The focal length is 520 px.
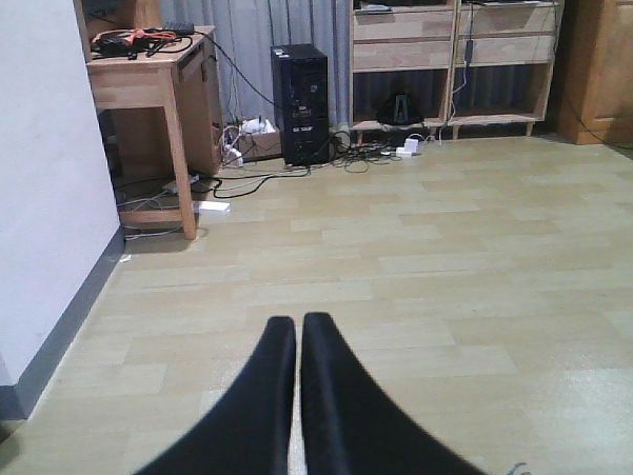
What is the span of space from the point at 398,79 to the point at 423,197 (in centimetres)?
124.2

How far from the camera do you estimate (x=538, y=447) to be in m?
1.221

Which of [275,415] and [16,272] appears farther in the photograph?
[16,272]

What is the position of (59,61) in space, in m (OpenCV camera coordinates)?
(-0.781, -0.536, 1.560)

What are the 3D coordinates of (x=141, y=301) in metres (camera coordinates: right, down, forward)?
(-0.589, 0.217, 1.755)

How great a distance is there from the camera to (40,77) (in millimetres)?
1431

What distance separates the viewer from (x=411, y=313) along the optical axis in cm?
167.5

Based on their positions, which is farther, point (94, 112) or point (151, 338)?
point (94, 112)

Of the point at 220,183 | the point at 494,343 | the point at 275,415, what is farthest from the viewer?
the point at 220,183

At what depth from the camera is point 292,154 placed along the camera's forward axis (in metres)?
2.880

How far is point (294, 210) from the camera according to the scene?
2.395 metres

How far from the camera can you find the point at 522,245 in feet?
6.721

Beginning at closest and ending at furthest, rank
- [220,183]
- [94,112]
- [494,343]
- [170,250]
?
1. [494,343]
2. [94,112]
3. [170,250]
4. [220,183]

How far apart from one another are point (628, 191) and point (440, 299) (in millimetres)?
1350

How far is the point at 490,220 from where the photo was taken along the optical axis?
2247 mm

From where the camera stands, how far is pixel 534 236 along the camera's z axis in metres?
2.119

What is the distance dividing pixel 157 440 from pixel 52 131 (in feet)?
2.994

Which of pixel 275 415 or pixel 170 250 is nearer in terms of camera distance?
pixel 275 415

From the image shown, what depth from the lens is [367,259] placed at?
6.494ft

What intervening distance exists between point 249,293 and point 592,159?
2.118 meters

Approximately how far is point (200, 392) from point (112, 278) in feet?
2.369

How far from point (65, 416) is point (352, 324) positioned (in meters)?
0.819

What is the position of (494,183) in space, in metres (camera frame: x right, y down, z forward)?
(0.877, -0.266, 2.615)
